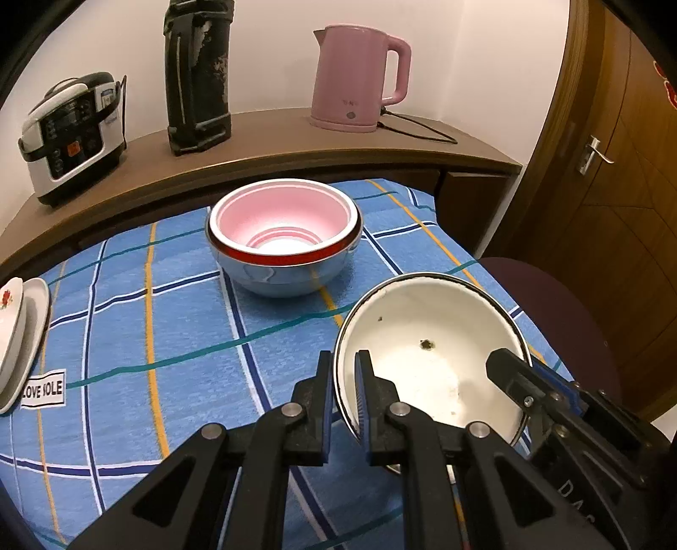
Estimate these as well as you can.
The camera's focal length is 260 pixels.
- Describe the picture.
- A black gripper reaches toward a white bowl with a dark rim over a table with a blue checked cloth, with stacked bowls, a kettle and a rice cooker behind it.
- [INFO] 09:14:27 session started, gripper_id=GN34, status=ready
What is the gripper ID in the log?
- The gripper ID is GN34.
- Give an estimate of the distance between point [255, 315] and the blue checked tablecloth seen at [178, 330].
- 0.069 m
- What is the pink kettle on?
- The pink kettle is on the brown wooden counter.
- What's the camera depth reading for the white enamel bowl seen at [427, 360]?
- 0.157 m
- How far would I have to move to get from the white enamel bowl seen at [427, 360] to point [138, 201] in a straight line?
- 0.380 m
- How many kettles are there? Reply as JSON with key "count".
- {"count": 1}
